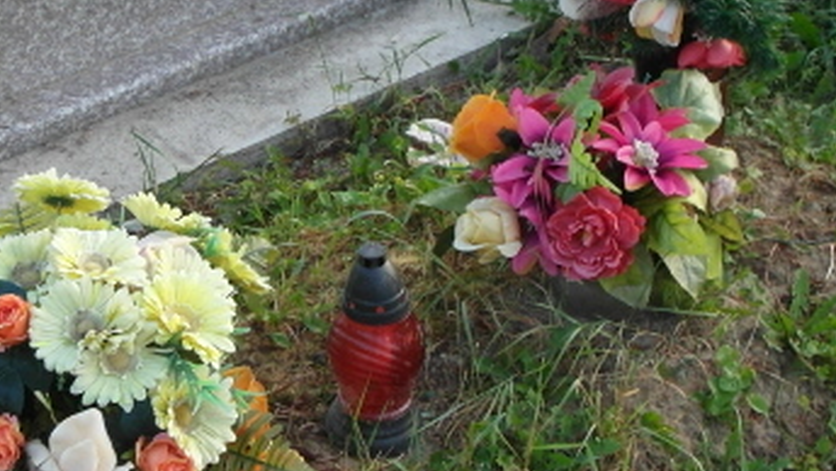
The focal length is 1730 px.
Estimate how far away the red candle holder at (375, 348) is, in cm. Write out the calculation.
Edges: (375, 243), (375, 453)
Real size ≈ 24.6 cm
Size in pixels = 453 - 243 = 210 px
Depth = focal length * real size / size in pixels = 1730 * 24.6 / 210 = 202.7 cm
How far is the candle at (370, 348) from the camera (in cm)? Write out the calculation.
Edges: (376, 243), (376, 454)
Real size ≈ 24.7 cm
Size in pixels = 454 - 243 = 211 px
Depth = focal length * real size / size in pixels = 1730 * 24.7 / 211 = 202.5 cm
